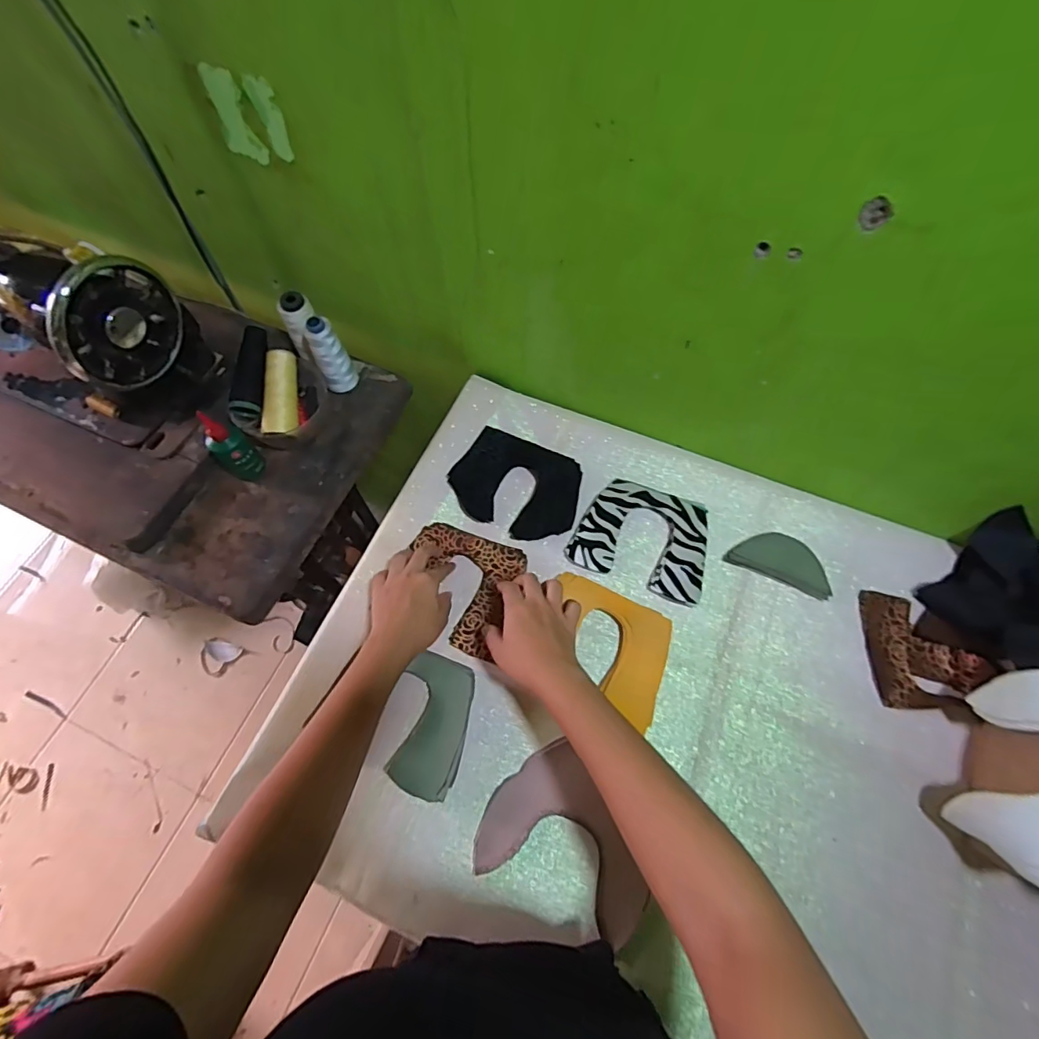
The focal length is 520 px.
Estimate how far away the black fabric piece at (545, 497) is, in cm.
64.2
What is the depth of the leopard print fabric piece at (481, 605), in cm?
60.1
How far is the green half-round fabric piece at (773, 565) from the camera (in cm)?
60.6
